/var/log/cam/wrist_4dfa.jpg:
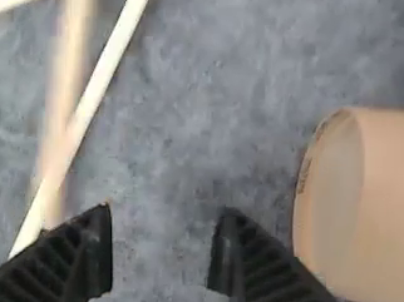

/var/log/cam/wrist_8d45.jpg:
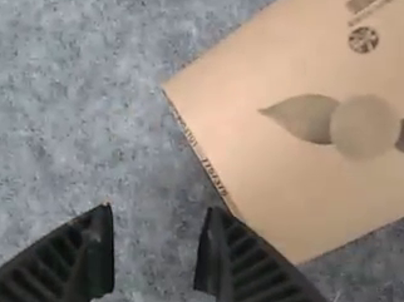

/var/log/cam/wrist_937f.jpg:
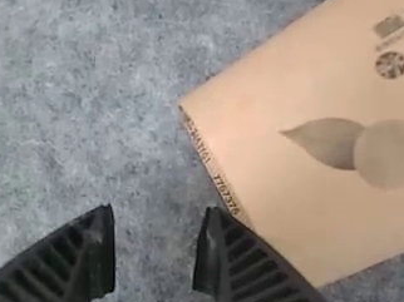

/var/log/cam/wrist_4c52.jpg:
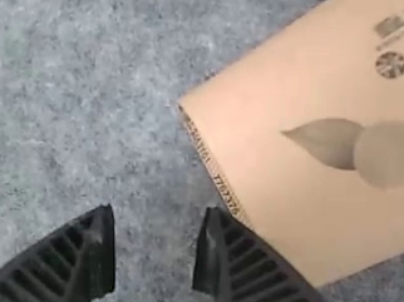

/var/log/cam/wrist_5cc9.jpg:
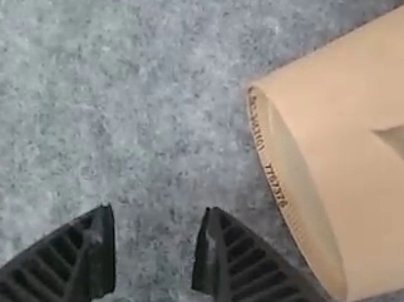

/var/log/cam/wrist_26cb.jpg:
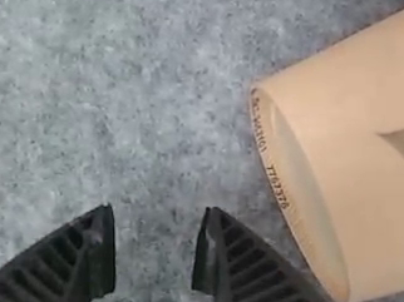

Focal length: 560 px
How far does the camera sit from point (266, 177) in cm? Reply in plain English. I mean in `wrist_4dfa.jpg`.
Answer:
Roughly 19.0 cm from the viewpoint.
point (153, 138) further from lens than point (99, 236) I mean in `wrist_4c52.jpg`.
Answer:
Yes.
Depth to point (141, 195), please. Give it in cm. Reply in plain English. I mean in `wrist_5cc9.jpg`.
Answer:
Its depth is about 15.1 cm.
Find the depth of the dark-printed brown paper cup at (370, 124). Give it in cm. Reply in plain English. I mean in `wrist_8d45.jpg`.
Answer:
Depth: 11.3 cm.
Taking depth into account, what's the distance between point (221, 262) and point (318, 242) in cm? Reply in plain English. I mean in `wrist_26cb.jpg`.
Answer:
Around 4.5 cm.
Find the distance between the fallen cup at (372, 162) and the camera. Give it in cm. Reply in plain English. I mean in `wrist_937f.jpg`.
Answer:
It's 11.2 cm away.
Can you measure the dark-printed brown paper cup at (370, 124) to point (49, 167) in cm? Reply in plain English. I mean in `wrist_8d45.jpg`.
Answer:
About 9.0 cm, straight-line.
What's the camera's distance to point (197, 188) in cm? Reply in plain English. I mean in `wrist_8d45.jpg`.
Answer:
16.5 cm.
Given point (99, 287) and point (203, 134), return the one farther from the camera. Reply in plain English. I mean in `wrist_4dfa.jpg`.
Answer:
I'd go with point (203, 134).
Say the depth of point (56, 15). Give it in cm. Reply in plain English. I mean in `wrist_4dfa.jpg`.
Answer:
16.7 cm or so.
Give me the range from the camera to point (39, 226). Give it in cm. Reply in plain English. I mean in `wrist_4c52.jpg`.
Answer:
Around 15.4 cm.
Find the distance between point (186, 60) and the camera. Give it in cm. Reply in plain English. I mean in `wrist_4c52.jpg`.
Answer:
16.8 cm or so.
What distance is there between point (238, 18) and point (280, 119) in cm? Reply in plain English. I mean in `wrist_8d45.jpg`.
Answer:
approx 6.6 cm
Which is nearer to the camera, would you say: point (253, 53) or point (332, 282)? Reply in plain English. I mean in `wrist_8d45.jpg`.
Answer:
That would be point (253, 53).
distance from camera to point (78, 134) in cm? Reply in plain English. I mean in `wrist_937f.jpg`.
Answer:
16.0 cm, roughly.
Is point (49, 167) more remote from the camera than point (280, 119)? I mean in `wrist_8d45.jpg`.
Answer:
Yes.
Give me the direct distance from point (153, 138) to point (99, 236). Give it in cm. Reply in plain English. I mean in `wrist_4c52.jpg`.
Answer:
Somewhere around 5.0 cm.
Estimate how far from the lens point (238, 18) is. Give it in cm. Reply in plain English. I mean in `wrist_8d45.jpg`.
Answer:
That's 17.3 cm.
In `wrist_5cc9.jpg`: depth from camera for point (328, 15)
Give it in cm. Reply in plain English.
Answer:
The camera is 16.6 cm from point (328, 15).
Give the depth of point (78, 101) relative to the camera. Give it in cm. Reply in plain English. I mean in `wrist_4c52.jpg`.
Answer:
About 16.1 cm from the camera.
